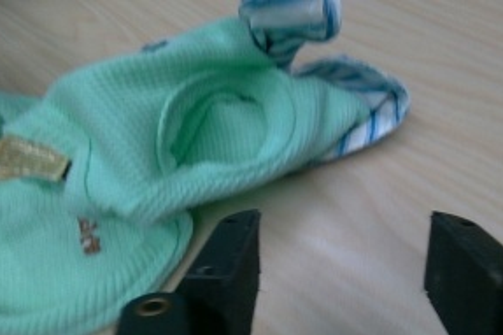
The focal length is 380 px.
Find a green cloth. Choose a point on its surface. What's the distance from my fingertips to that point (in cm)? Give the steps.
Where the fingertips would meet: pixel (336, 232), depth ≈ 11.2 cm
Green cloth: pixel (181, 123), depth ≈ 16.4 cm
Ahead = object depth − fingertip depth = 16.4 − 11.2 = 5.2 cm
Right of the fingertips ≈ -6.3 cm
Down from the fingertips ≈ -4.4 cm
Distance = √(ahead² + right² + down²) = √(5.2² + (-6.3)² + (-4.4)²) = 9.3 cm
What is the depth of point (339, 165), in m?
0.189
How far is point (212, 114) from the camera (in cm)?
17.3
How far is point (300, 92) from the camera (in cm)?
17.4
